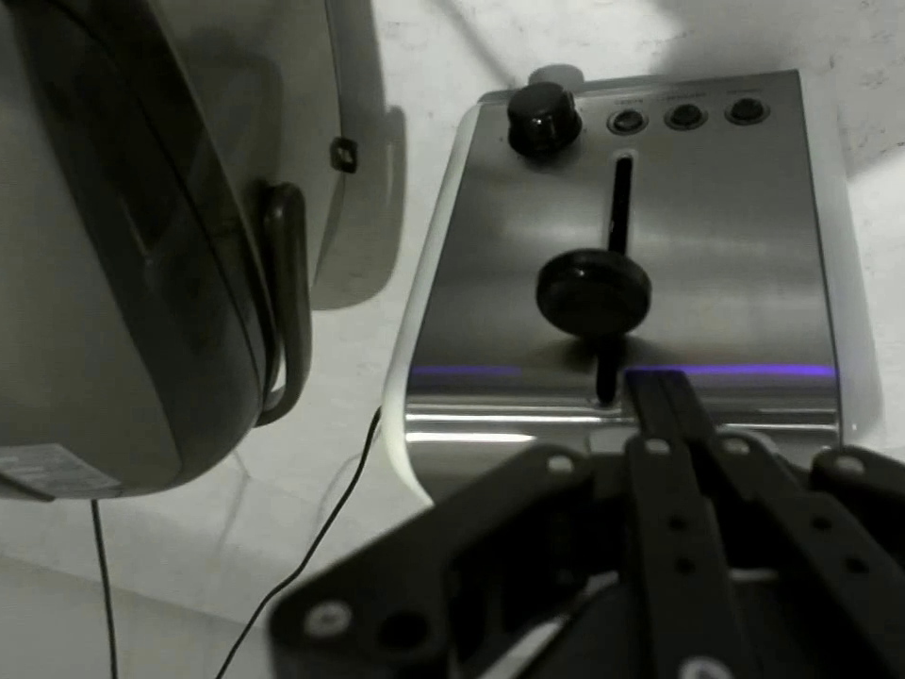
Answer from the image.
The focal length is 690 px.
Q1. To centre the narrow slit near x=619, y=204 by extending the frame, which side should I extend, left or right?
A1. Right

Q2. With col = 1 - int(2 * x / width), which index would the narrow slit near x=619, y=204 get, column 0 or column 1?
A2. Column 0

